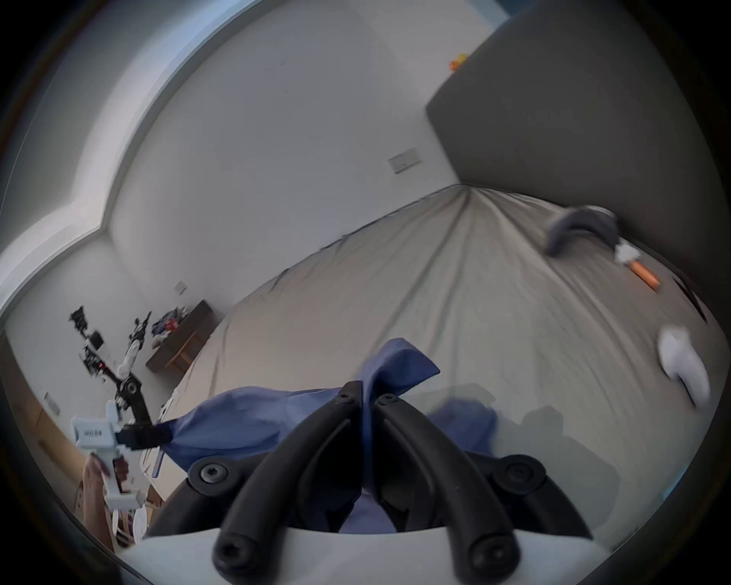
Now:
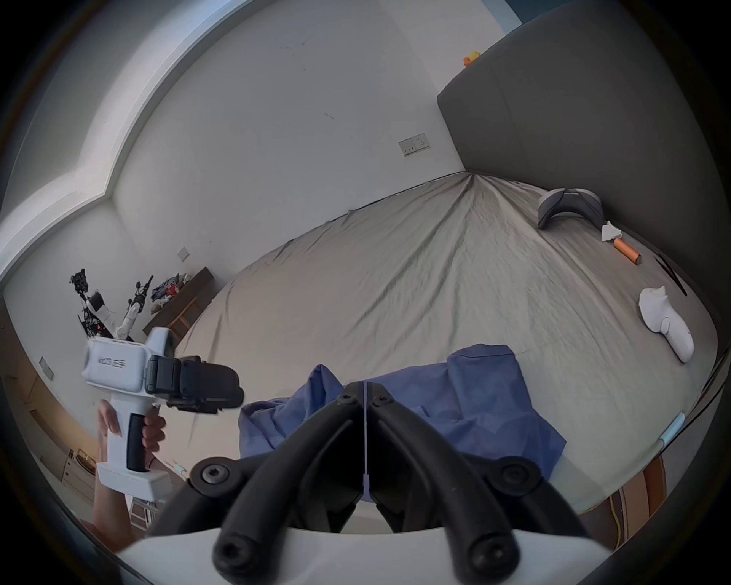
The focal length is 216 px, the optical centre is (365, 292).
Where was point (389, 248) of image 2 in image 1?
[384, 284]
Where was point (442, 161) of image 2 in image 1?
[435, 176]
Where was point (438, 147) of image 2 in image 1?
[429, 162]
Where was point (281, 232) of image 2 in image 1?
[276, 261]
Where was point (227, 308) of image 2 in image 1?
[225, 345]
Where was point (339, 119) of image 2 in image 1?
[325, 141]
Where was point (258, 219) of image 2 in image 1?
[252, 249]
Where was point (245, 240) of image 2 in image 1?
[241, 271]
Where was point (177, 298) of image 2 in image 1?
[177, 334]
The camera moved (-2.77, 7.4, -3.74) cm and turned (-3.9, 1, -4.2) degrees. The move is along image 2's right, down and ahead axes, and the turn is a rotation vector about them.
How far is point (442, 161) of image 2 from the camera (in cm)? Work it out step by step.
Same point in image 1: (435, 176)
Lens distortion: too large to triangulate
Estimated depth ≈ 114.4 cm
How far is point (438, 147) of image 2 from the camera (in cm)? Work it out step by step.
Same point in image 1: (429, 162)
Lens distortion: too large to triangulate
Estimated depth ≈ 109.6 cm
